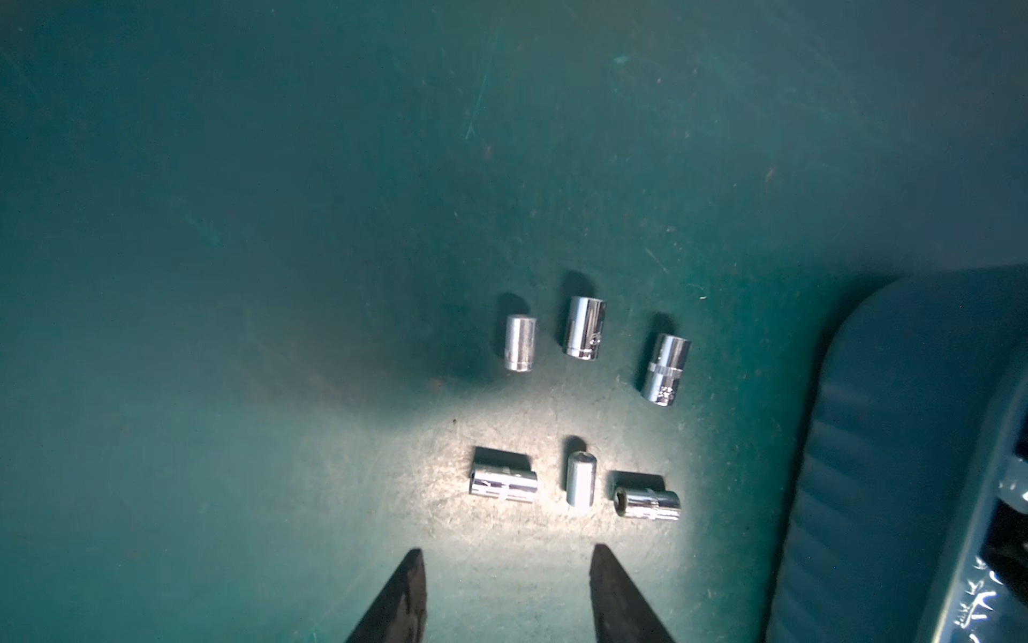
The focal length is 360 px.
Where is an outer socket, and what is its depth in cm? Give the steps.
Position in the image: (587, 313)
Edges: (579, 358), (589, 297)
Apparent size = sqrt((589 - 579)^2 + (358 - 297)^2) = 62 px
Actual size: about 2.1 cm
Depth = focal length * actual size / apparent size = 360 * 2.1 / 62 = 12.2 cm
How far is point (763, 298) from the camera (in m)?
0.146
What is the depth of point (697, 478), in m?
0.159
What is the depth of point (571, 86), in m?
0.121
